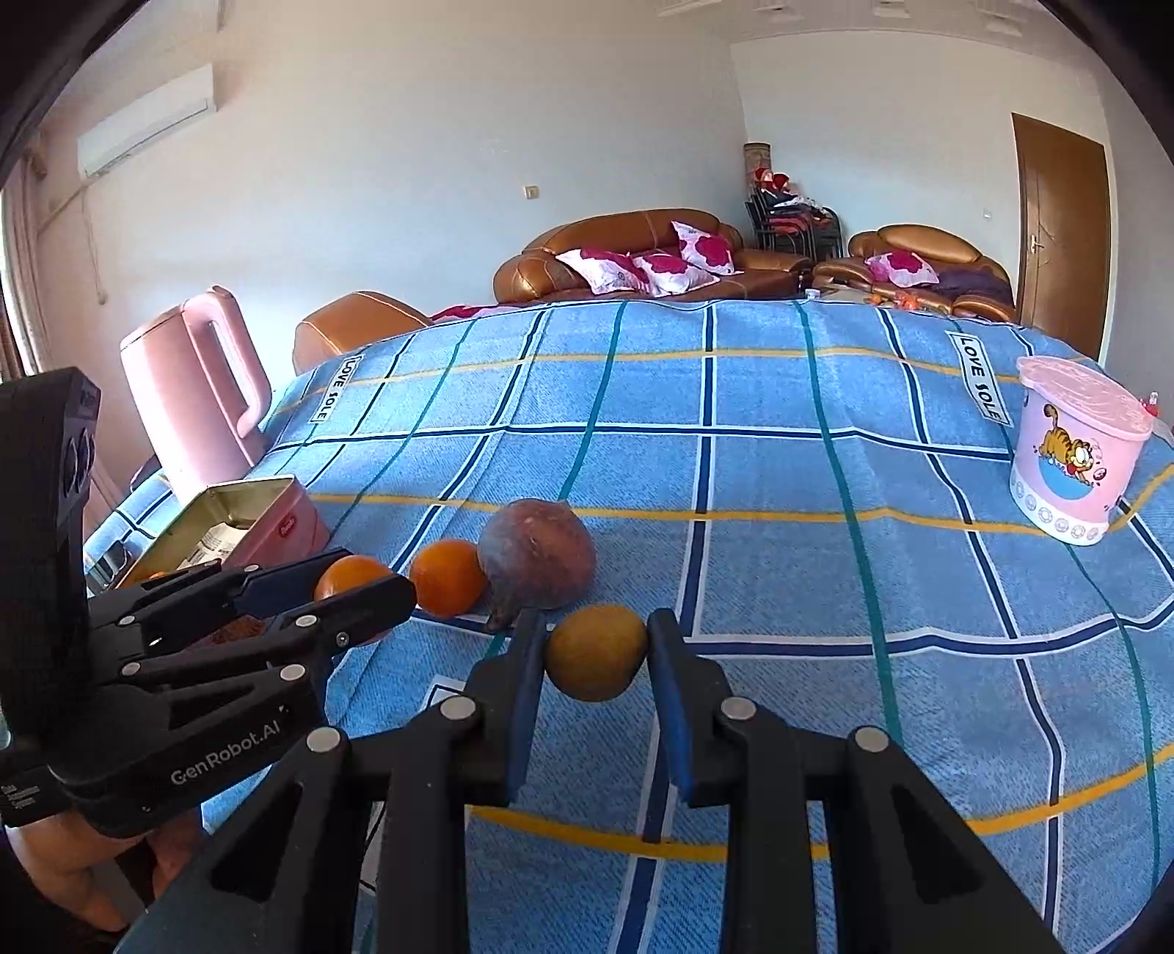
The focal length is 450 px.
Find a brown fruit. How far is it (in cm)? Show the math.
Position in the image: (596, 650)
Edge pixels: (556, 627), (634, 673)
Size in the image = sqrt((634 - 556)^2 + (673 - 627)^2) = 91 px
Actual size ≈ 2.4 cm
Distance = focal length * actual size / size in the image = 450 * 2.4 / 91 = 11.9 cm
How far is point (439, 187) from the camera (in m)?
1.921
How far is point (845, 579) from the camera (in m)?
0.171
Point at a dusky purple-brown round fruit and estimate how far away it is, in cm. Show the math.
Position in the image: (536, 551)
Edge pixels: (485, 574), (589, 534)
Size in the image = sqrt((589 - 485)^2 + (574 - 534)^2) = 111 px
Actual size ≈ 4.5 cm
Distance = focal length * actual size / size in the image = 450 * 4.5 / 111 = 18.2 cm
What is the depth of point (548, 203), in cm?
236.3
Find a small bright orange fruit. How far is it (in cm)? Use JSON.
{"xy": [446, 574], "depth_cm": 18.6}
